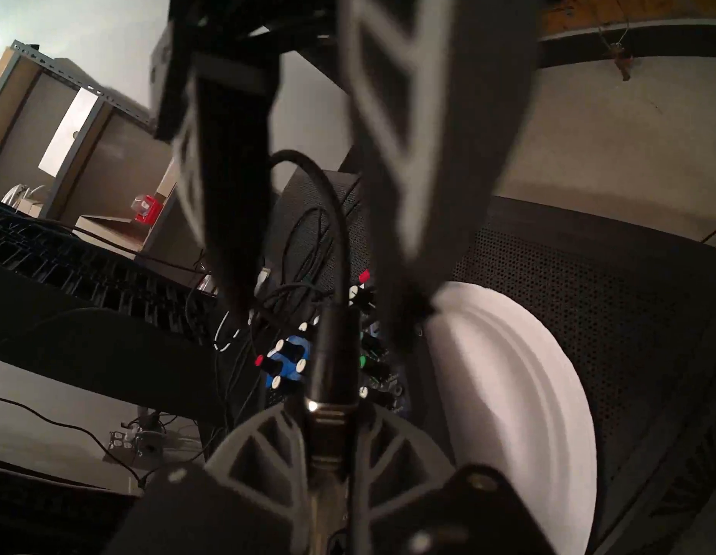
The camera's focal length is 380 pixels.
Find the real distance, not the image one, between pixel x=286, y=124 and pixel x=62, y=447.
They're about 164.1 centimetres apart.
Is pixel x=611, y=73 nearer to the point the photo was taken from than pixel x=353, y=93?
No
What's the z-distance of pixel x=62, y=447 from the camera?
Roughly 108.5 centimetres.
